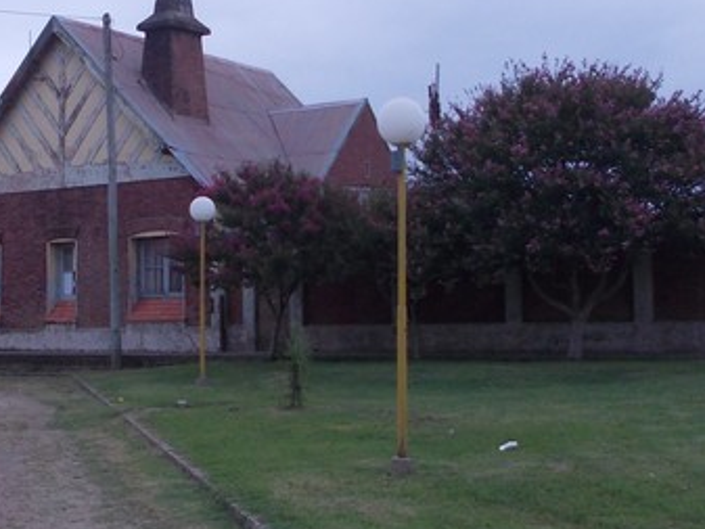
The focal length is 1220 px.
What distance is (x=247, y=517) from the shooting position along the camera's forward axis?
347 inches

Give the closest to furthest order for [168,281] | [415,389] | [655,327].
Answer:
[415,389], [655,327], [168,281]

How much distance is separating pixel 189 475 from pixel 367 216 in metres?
12.9

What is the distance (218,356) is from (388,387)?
30.8 ft

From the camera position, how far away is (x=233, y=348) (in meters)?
28.6

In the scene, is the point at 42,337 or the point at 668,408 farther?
the point at 42,337

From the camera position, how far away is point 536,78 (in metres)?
21.6

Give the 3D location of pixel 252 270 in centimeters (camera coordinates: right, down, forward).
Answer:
(-190, 12, 2303)

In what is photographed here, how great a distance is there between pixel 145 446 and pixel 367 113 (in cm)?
2214

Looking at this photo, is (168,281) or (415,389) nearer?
(415,389)

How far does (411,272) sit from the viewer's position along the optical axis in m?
22.9

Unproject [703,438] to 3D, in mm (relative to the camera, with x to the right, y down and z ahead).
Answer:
(3202, 1584, 11762)

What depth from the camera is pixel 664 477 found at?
9.58 m

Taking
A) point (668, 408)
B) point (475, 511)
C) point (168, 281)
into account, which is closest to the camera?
point (475, 511)

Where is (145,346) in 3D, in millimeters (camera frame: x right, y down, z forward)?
(-5073, 2001, 29736)

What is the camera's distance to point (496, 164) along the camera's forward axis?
2104 cm

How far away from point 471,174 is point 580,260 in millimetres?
2393

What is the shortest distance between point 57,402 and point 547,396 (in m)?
8.31

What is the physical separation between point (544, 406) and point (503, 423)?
1739 millimetres

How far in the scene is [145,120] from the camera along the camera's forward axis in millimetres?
29027

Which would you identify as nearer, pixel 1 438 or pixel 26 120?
pixel 1 438

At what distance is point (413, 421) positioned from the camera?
46.2 ft

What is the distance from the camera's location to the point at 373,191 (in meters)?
24.5
